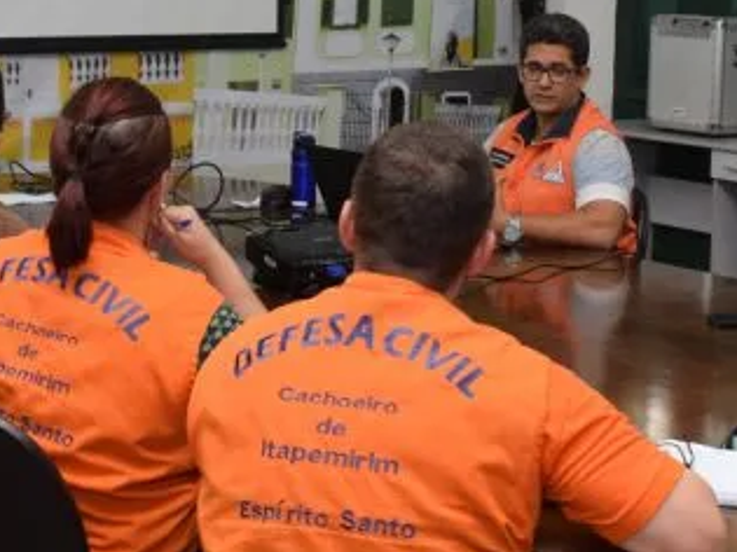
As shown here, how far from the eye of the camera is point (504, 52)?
6.75 meters

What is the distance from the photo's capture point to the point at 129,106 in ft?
8.45

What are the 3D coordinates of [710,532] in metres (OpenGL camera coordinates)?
(0.39, -0.29, -2.00)

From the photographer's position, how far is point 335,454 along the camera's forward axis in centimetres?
191

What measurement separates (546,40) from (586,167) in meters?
0.32

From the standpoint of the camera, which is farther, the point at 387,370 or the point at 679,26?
the point at 679,26

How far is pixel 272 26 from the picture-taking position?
6.09 meters

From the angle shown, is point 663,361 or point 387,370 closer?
point 387,370

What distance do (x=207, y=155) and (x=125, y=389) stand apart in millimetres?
3656

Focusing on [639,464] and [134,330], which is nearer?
[639,464]

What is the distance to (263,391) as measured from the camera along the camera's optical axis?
196 cm

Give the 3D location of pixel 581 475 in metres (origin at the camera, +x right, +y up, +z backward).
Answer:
(0.24, -0.22, -1.95)

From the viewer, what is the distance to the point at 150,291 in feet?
7.99

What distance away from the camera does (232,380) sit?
2004 mm

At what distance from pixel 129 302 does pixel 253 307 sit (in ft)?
1.54

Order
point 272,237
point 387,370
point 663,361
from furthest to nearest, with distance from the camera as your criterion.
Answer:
point 272,237
point 663,361
point 387,370

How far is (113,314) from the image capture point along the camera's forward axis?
241 cm

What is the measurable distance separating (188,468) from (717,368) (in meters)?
0.94

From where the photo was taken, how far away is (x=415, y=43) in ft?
21.4

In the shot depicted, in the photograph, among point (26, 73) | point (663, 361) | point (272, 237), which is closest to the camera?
point (663, 361)

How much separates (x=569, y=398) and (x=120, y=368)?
0.73 meters

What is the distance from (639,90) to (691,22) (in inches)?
25.7

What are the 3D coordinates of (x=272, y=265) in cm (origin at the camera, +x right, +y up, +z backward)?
(-20, 2, -370)
